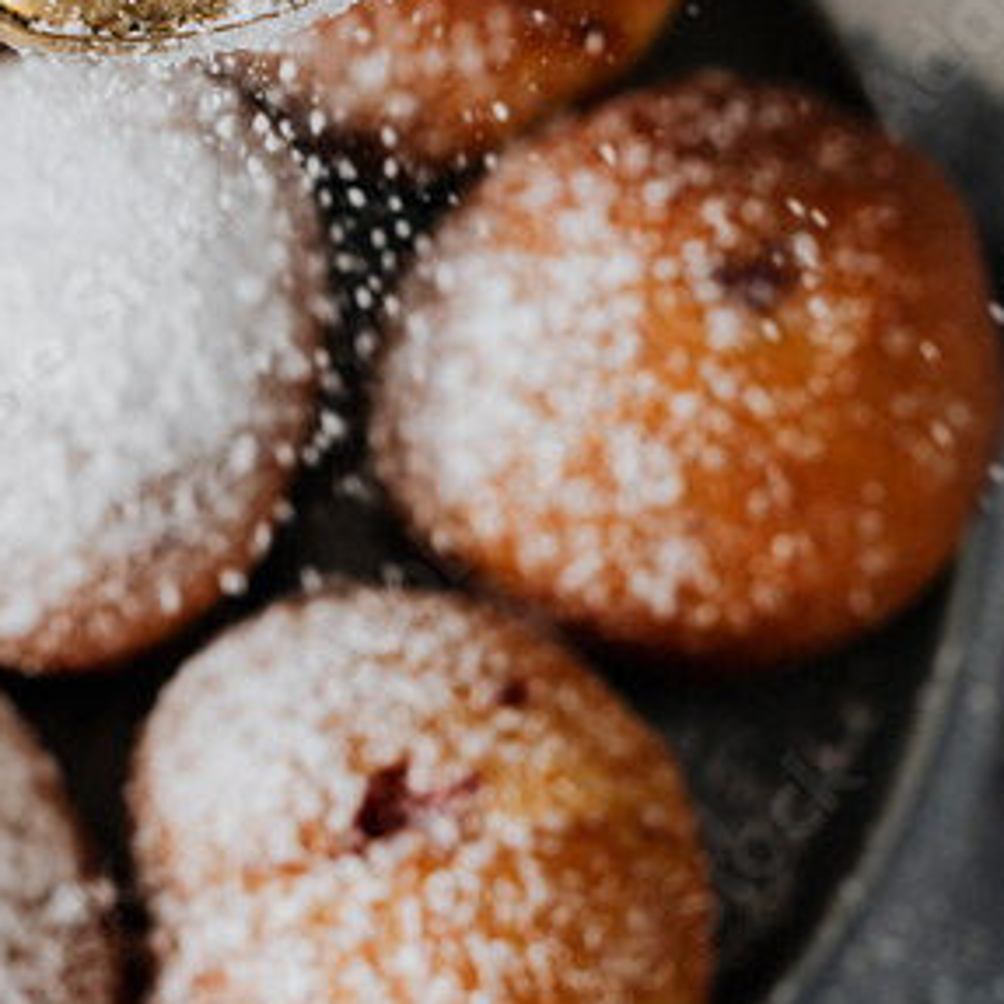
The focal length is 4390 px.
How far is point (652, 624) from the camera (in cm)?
48.3
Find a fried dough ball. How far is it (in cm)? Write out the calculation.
Position in the image: (694, 372)
Edges: (372, 421), (995, 337)
Apparent size = sqrt((995 - 372)^2 + (421 - 337)^2) = 629 px
Physical size ≈ 6.9 cm
Distance = focal length * physical size / apparent size = 4390 * 6.9 / 629 = 48.2 cm
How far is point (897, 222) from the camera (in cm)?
48.8
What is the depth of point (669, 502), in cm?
47.7
